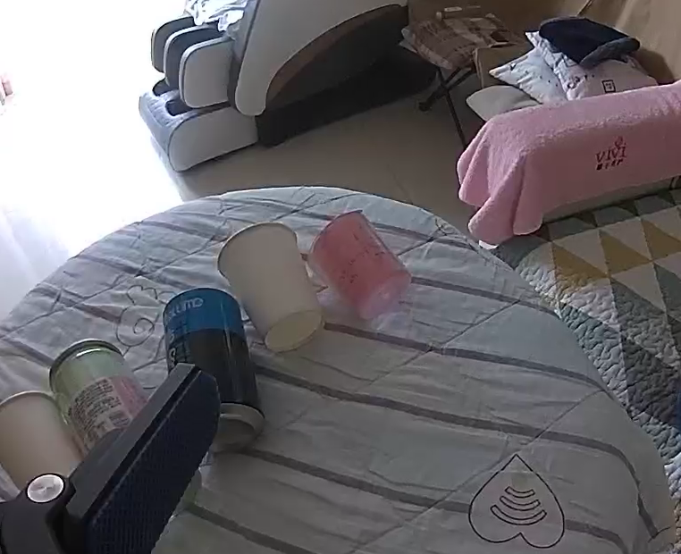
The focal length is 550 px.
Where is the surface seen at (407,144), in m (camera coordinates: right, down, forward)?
(0.237, -0.482, 1.959)

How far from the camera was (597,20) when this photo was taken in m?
1.419

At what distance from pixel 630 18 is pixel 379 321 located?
1412 mm

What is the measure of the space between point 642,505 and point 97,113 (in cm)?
263.3

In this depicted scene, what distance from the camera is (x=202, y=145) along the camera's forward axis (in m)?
1.907

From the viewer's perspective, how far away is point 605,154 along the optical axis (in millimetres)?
946

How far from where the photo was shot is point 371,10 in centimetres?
181.6

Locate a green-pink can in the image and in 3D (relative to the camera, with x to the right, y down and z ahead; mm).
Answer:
(93, 394), at (-177, 85, 359)

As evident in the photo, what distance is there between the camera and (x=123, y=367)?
1.296ft

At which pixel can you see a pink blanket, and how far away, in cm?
(599,153), 93.9 cm

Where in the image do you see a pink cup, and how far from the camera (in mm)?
[357,269], 446 mm

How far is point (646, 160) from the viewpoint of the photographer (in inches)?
38.47

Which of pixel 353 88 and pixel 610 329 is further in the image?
pixel 353 88

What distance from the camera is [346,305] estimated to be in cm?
48.3

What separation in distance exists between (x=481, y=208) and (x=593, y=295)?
0.261 m

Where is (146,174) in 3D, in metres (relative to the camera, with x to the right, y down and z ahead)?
(-0.750, -0.365, 1.987)

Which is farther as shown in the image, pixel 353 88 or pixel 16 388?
pixel 353 88

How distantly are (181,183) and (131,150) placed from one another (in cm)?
39.7

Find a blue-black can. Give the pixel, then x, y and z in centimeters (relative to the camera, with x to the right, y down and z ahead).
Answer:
(214, 345), at (-9.2, 5.0, 39.2)

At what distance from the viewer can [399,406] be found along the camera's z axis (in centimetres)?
40.7

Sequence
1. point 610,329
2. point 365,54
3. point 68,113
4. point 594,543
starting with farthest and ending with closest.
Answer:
point 68,113, point 365,54, point 610,329, point 594,543
